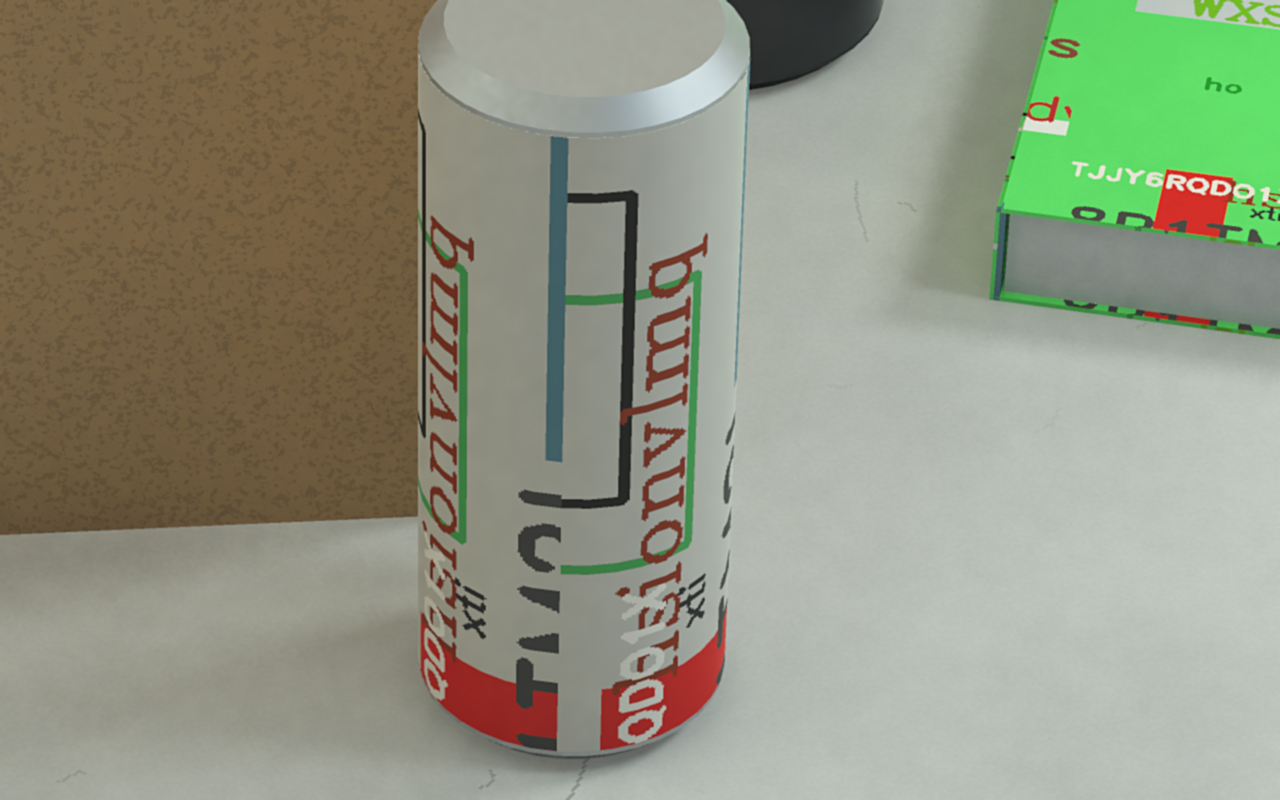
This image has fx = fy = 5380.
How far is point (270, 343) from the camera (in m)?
0.945
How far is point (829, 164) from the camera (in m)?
1.067
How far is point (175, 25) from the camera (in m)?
0.904
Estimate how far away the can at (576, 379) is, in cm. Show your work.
Actual size ~ 5.2 cm
Edges: (418, 379), (736, 379)
Apparent size = 736 - 418 = 318 px
Distance from the camera = focal length * actual size / apparent size = 5380 * 5.2 / 318 = 88.0 cm
